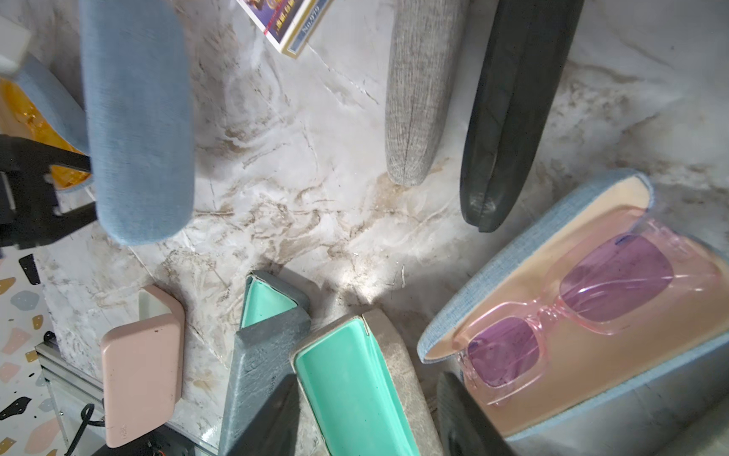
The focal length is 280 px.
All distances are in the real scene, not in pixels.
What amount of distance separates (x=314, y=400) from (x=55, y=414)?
755mm

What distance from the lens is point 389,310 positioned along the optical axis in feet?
0.814

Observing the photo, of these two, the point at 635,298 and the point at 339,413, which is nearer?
the point at 635,298

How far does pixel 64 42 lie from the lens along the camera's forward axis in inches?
12.66

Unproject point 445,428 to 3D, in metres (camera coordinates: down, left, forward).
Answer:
(0.057, -0.025, 0.087)

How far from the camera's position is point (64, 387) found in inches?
21.99

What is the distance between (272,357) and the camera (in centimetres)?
22.8

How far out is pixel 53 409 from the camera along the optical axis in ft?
1.990

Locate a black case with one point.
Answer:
(511, 106)

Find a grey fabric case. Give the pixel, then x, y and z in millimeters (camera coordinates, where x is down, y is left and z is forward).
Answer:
(423, 85), at (-66, -29, 141)

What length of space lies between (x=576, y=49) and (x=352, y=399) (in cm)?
28.1

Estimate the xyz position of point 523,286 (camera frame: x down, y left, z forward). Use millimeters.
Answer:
(35, -102, 180)

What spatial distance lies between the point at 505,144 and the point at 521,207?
7.2cm

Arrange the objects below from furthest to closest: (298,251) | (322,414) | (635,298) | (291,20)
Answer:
(298,251), (322,414), (291,20), (635,298)

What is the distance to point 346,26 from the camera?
205mm

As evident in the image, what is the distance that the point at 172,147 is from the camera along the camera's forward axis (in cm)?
21.4

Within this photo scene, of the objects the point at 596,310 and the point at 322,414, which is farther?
the point at 322,414

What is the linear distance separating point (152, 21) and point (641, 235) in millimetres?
327

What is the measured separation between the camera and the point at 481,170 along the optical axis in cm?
14.1
